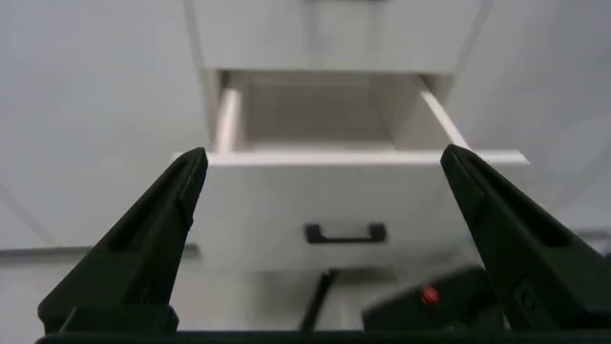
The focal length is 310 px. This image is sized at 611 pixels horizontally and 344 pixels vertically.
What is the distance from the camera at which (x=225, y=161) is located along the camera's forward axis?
316 mm

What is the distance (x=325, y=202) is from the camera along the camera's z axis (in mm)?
375

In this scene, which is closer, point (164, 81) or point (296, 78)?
point (164, 81)

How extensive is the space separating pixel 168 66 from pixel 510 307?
44.6cm

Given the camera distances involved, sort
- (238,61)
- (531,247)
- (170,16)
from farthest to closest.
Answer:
1. (238,61)
2. (170,16)
3. (531,247)

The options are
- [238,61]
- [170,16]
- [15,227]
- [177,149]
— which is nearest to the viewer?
[170,16]

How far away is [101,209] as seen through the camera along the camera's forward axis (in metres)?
0.590

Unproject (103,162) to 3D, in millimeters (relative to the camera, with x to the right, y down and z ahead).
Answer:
(-331, -21, 513)

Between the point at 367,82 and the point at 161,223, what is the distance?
689mm

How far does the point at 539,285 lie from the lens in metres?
0.076

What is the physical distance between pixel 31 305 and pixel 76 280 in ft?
2.830

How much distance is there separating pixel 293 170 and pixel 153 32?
0.251m

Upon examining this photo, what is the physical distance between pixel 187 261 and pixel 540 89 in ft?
2.643

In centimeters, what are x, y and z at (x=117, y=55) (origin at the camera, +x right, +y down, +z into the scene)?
(-23.8, -15.4, 39.8)

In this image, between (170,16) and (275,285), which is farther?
(275,285)

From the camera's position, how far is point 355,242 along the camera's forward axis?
42.0 cm

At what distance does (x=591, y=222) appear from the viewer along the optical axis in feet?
2.889

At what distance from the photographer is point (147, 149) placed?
505mm

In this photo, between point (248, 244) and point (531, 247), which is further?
point (248, 244)

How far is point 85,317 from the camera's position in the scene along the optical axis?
0.063 metres

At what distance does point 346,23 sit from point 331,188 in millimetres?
219

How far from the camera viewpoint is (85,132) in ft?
1.539

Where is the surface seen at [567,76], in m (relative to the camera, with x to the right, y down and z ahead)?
(0.437, -0.163, 0.505)
